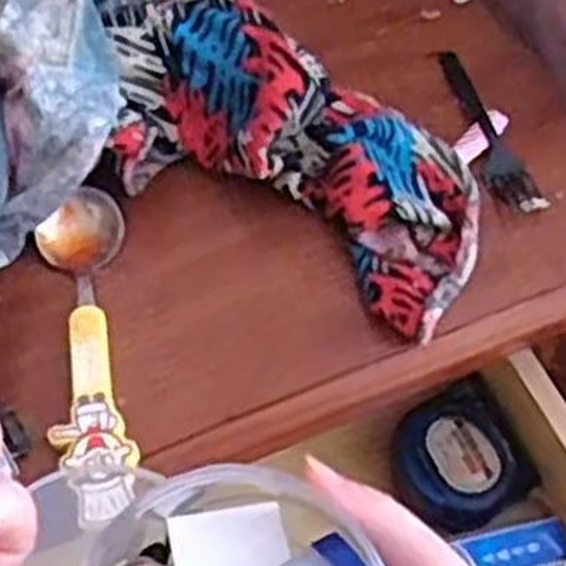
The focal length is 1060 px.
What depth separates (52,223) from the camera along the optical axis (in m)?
0.476

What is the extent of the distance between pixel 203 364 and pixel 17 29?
162 millimetres

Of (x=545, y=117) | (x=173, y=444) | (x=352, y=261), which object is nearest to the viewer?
(x=173, y=444)

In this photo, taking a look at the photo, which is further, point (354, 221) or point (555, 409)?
point (555, 409)

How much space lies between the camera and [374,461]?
21.88 inches

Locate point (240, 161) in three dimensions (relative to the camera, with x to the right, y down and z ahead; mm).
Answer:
(-19, -54, 476)

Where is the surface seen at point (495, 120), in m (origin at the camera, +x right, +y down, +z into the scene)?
(0.102, -0.078, 0.512)

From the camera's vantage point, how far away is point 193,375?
1.455 ft

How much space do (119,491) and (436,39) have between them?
0.933 feet

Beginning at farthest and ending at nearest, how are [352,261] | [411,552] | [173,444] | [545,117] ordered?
[545,117], [352,261], [173,444], [411,552]

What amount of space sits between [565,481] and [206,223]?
21.5cm

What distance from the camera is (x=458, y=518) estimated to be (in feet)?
1.765

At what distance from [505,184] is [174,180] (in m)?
0.153

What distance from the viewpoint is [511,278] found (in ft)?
1.532

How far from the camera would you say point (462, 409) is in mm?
569

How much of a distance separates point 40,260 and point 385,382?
0.162 m

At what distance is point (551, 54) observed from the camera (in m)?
0.603

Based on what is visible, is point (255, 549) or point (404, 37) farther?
point (404, 37)

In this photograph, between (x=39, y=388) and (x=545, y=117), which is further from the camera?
(x=545, y=117)

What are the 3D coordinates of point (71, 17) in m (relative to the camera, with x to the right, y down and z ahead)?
(-0.092, -0.116, 0.459)

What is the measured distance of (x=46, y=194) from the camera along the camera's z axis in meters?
0.459

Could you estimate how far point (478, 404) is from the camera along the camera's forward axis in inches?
22.63

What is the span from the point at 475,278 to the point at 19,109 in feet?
0.691
